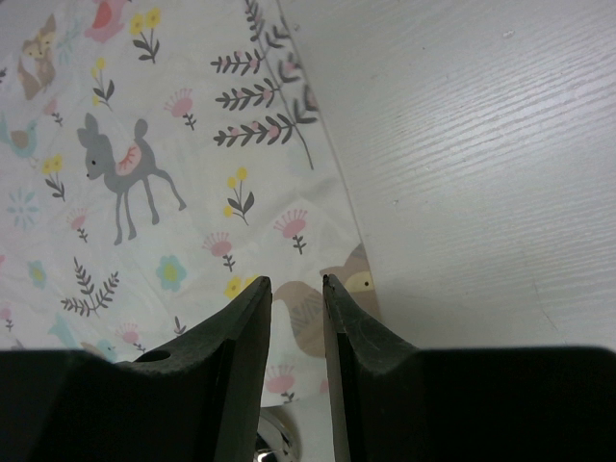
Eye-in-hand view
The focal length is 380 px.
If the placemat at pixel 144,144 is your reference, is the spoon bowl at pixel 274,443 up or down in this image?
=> down
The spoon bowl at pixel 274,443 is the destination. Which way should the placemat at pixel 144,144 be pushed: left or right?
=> right
